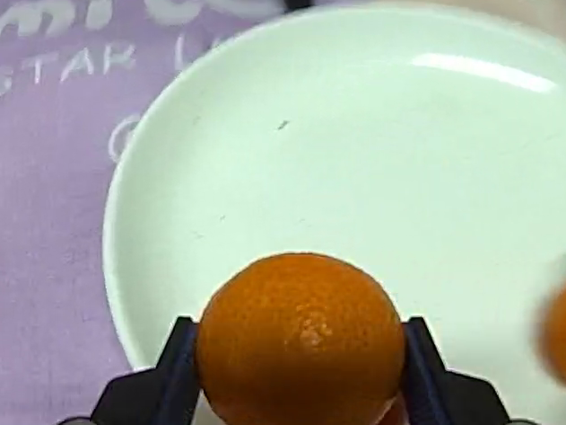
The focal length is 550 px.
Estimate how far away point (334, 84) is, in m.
0.256
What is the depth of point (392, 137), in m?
0.243
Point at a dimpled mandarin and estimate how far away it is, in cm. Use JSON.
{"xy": [300, 351], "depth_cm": 10.1}
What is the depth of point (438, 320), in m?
0.186
